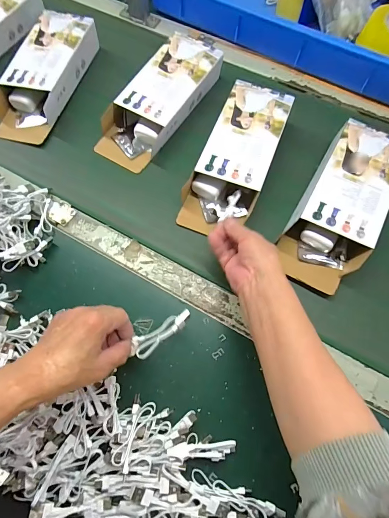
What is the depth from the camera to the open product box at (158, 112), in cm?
53.3
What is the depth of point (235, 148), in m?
0.46
